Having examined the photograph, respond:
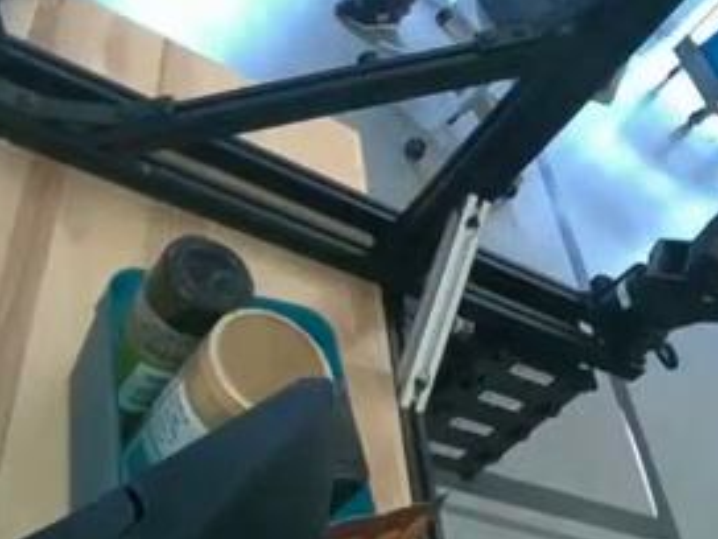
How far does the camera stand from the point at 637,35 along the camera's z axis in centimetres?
49.7

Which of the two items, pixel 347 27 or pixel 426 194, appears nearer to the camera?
pixel 426 194

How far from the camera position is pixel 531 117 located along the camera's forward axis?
541mm

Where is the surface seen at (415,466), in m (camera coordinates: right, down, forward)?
(0.038, 0.125, 0.545)

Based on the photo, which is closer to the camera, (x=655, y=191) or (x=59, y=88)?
(x=59, y=88)

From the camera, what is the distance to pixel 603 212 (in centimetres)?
308.7

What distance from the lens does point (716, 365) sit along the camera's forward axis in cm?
282.4

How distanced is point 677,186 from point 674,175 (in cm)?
7.9

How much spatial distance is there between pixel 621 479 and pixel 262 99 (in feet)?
6.025

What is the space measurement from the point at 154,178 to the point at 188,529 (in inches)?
20.32

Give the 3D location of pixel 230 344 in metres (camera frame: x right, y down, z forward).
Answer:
(-0.051, 0.031, 0.365)

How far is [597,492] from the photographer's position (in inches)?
78.98

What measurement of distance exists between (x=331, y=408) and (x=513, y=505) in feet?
5.958

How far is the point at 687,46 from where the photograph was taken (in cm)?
443.8

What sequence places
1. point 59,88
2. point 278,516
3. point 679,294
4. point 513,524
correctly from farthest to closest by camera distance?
1. point 513,524
2. point 679,294
3. point 59,88
4. point 278,516

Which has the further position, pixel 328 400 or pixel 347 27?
pixel 347 27

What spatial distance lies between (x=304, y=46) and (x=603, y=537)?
162.9 cm

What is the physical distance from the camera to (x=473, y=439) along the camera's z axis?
30.91 inches

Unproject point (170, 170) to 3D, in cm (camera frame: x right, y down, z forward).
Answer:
(-11.9, -6.4, 57.5)

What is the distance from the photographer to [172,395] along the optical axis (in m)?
0.367

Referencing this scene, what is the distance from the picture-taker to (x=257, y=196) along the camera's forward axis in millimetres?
612

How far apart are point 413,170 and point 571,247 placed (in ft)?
2.140

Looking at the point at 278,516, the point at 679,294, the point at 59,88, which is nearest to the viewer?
the point at 278,516
